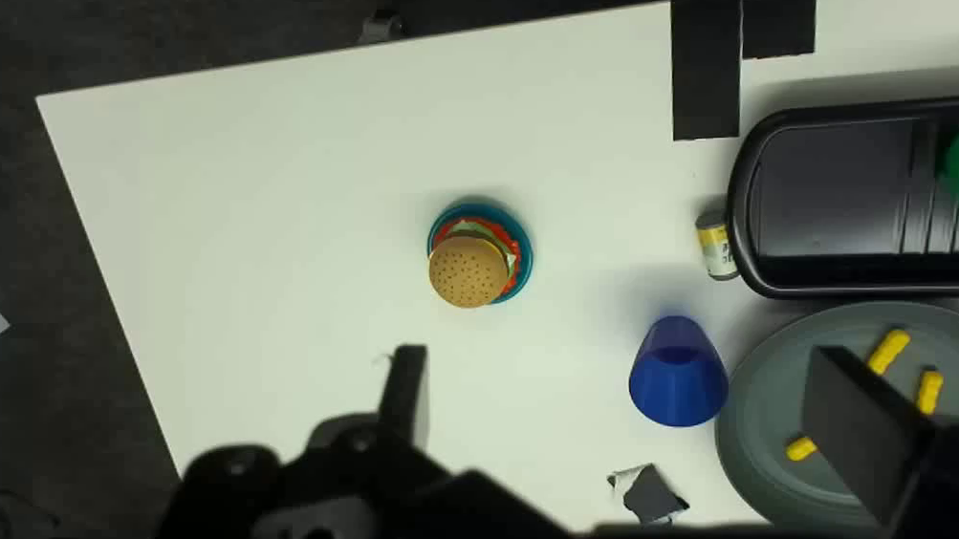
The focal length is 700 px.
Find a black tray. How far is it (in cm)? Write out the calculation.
Position in the image: (852, 226)
Edge pixels: (907, 102), (909, 296)
Span in the image = √((909 − 907)² + (296 − 102)²) = 194 px
Real span ≈ 15.2 cm
Distance from the camera = focal length × real span / span in the image = 700 × 15.2 / 194 = 54.8 cm
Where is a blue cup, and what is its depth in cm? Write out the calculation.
Position in the image: (678, 376)
Edge pixels: (658, 422), (703, 332)
Span in the image = √((703 − 658)² + (422 − 332)²) = 101 px
Real span ≈ 8.4 cm
Distance from the camera = focal length × real span / span in the image = 700 × 8.4 / 101 = 58.2 cm
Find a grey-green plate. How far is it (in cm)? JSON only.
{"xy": [796, 493], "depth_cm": 66.3}
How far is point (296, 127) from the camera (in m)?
0.648
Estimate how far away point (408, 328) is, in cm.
71.1
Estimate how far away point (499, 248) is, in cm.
59.9
